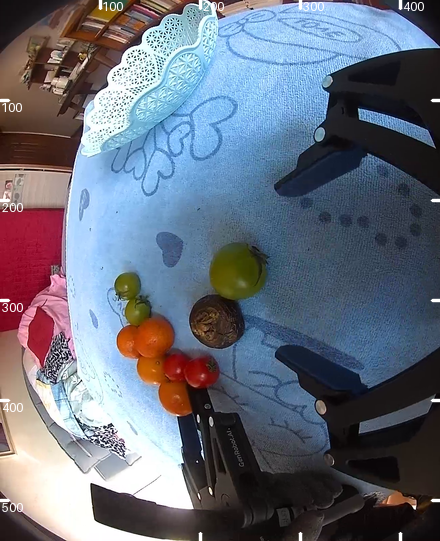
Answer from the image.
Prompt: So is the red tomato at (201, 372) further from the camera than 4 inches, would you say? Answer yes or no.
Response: yes

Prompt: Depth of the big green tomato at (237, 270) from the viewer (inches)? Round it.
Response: The big green tomato at (237, 270) sits about 5 inches away.

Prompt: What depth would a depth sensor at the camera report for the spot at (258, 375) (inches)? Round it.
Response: Somewhere near 6 inches.

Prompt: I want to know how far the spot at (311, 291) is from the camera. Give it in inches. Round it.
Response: About 5 inches from the camera.

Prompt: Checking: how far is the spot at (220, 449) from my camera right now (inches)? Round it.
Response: Estimated at 4 inches.

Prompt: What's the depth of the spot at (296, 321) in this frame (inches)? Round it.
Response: Estimated at 5 inches.

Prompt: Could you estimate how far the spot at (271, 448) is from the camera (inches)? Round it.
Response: Looks like 5 inches.

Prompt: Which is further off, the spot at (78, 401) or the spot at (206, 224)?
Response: The spot at (78, 401) is the farther one.

